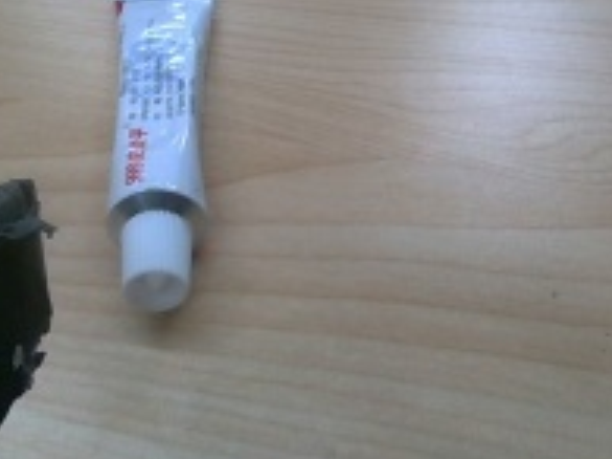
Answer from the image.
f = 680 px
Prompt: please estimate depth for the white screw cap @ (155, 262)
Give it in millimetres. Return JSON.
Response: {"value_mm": 136}

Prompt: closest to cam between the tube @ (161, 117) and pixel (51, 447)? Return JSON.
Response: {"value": "pixel (51, 447)"}

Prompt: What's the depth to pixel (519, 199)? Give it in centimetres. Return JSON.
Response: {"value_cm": 17}

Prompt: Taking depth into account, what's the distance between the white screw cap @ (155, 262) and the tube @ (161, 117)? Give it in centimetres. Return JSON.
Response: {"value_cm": 4}

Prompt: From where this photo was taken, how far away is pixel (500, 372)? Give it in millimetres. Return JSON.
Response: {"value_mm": 139}

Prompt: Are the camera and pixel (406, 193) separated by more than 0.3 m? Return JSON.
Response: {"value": false}

